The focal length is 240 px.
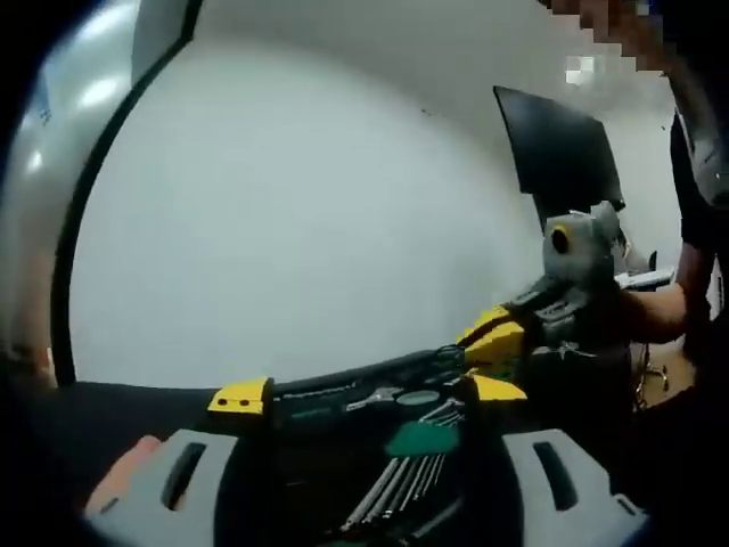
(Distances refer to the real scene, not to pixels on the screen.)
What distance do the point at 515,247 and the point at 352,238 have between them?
148.7 centimetres

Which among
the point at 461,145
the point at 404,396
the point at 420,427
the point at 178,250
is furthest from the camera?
the point at 461,145

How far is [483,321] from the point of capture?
0.19 m

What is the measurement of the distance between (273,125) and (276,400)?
87.3 cm

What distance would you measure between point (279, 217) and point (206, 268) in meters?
0.27

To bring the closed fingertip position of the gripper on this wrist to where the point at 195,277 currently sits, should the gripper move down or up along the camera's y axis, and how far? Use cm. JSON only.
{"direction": "up", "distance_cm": 4.0}

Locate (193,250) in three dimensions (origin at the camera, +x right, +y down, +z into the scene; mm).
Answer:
(-467, -62, 513)

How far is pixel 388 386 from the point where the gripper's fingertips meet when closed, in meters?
0.26

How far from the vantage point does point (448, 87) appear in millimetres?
1298

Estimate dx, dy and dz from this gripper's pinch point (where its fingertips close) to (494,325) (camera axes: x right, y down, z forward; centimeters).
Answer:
(10.7, -0.7, 5.5)

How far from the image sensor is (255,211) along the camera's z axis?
64.0 centimetres

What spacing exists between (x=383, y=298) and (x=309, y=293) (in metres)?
0.27

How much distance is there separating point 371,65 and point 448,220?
1181mm

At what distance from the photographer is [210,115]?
579 mm

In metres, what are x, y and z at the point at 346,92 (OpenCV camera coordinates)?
(-0.116, -0.929, 0.985)

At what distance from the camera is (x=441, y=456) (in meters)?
0.12

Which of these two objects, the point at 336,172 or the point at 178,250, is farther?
the point at 336,172

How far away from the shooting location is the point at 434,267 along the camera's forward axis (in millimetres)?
1023

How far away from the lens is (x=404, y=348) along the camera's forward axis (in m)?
0.84

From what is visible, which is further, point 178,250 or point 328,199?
point 328,199

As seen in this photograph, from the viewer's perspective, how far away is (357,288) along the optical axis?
783 millimetres

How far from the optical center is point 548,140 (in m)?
0.50

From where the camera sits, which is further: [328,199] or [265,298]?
[328,199]

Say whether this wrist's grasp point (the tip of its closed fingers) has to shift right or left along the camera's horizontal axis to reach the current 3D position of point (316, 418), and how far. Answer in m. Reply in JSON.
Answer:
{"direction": "left", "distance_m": 0.057}

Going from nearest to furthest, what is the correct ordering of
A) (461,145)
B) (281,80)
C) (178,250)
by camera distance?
(178,250)
(281,80)
(461,145)

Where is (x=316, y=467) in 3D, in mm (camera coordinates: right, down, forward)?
(-37, 136, 125)

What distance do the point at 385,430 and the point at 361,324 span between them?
0.58 m
